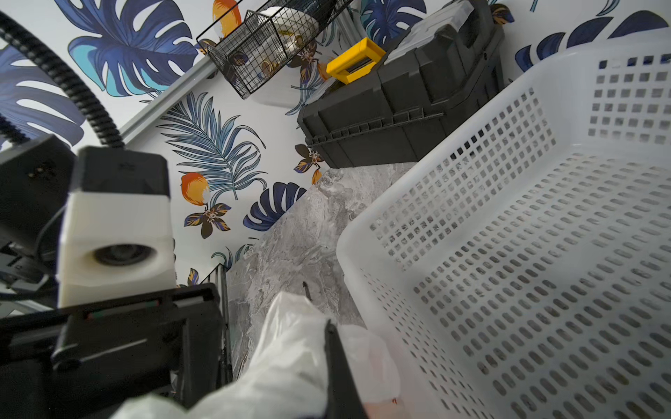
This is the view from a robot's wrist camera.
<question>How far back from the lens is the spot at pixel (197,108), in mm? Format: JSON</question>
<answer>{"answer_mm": 603}</answer>
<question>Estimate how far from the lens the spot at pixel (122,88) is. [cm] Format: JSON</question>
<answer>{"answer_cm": 51.4}</answer>
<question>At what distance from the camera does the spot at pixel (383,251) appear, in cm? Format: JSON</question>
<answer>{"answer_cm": 29.3}</answer>
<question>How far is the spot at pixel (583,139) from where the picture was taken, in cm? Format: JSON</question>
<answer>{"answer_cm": 29.2}</answer>
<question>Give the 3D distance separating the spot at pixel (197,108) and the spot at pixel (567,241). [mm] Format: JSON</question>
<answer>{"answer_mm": 729}</answer>
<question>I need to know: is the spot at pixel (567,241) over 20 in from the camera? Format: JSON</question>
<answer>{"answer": false}</answer>
